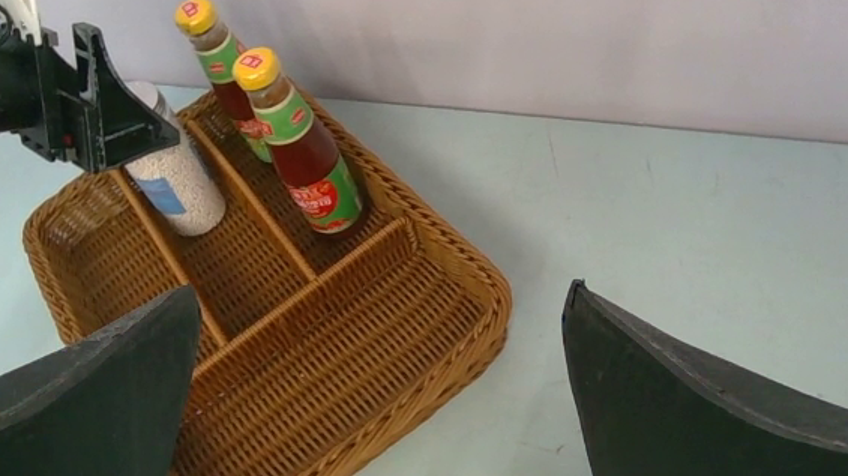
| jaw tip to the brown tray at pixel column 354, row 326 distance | 0.388 m. |
